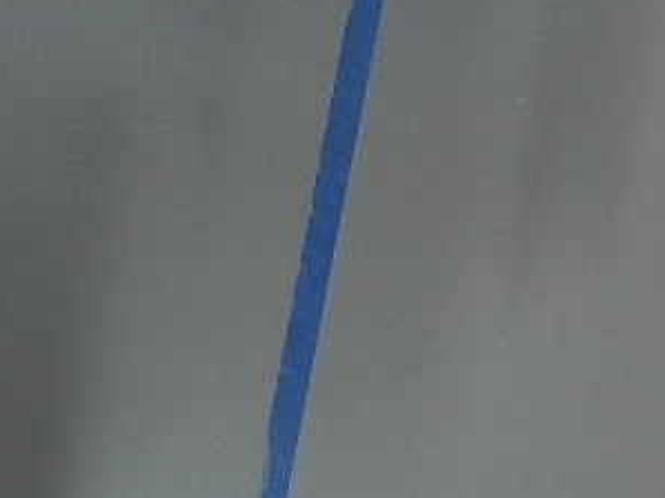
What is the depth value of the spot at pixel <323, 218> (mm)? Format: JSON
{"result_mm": 319}
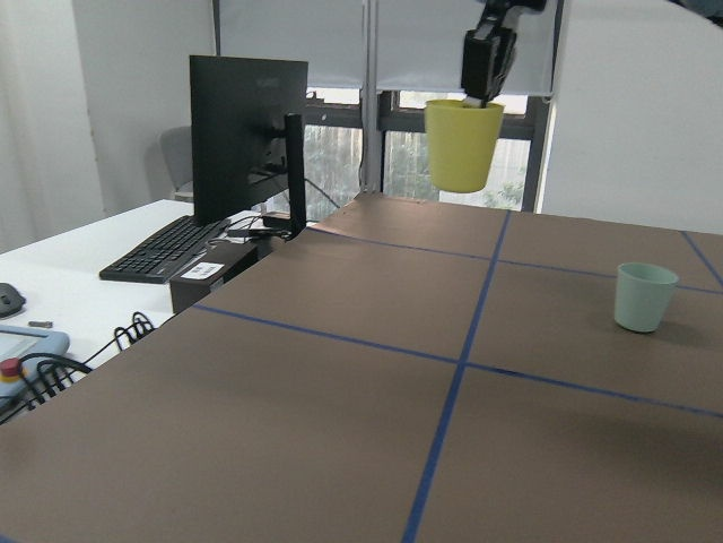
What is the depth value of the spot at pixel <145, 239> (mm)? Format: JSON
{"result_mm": 1336}
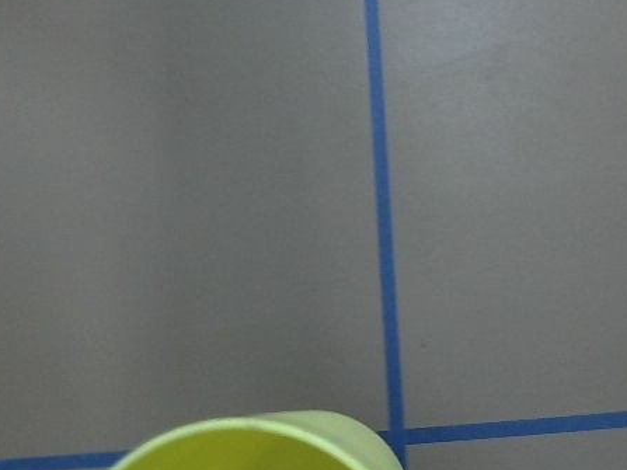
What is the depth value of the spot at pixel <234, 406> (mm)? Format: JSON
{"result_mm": 444}
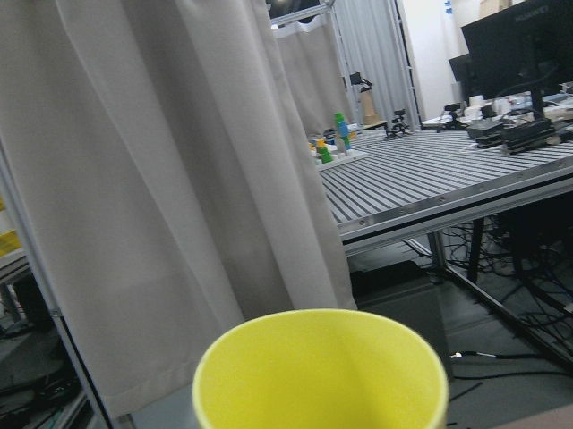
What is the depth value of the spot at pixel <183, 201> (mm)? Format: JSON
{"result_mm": 504}
